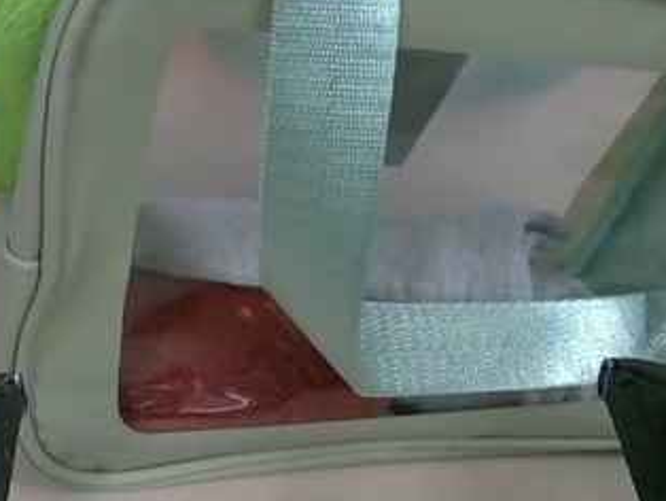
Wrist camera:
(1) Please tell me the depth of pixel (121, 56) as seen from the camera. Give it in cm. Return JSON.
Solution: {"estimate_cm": 15.5}
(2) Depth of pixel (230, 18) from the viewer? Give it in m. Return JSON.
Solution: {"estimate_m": 0.159}
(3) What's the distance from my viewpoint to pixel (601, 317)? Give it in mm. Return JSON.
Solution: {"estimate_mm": 230}
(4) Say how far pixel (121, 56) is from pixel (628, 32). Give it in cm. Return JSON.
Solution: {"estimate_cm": 10.5}
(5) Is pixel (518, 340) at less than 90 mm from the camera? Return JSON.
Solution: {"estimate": false}
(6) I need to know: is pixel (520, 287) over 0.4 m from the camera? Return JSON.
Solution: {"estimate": false}
